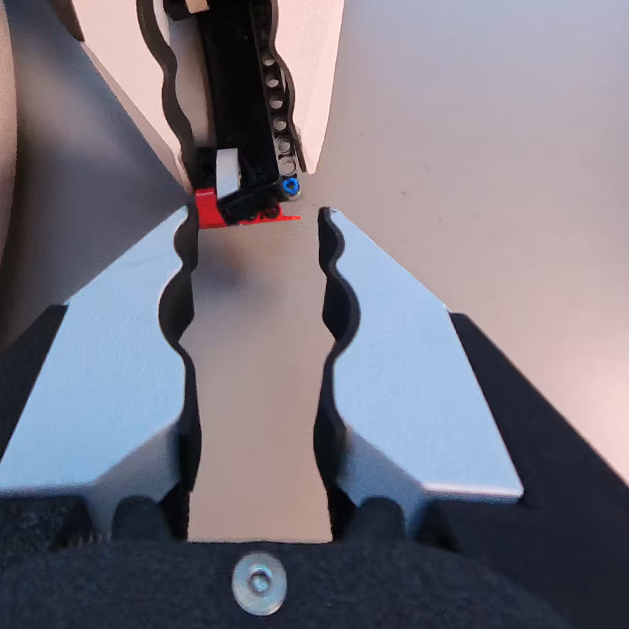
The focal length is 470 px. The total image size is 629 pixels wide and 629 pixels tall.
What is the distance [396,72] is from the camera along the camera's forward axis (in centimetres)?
17.9

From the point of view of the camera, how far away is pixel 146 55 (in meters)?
0.129

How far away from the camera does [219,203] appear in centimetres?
15.7

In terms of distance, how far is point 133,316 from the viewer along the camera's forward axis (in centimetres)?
8.8

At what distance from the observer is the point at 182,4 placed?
16.9cm

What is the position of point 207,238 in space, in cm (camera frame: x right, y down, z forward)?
(-4.7, -3.4, 19.1)

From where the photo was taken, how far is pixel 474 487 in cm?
6.9

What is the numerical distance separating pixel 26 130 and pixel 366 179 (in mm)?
154

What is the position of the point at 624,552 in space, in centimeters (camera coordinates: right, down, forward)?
(3.6, 2.7, 6.5)

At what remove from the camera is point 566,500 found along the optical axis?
0.069 m

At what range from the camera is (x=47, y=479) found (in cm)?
6.3

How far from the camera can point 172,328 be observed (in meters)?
0.087

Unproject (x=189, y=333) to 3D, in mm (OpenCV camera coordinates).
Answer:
(-55, 6, 197)
